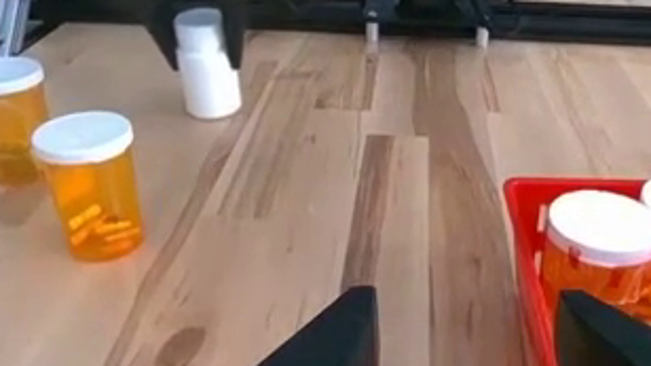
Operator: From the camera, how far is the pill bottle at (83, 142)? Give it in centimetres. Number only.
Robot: 33
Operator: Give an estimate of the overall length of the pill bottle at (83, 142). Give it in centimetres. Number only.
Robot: 8
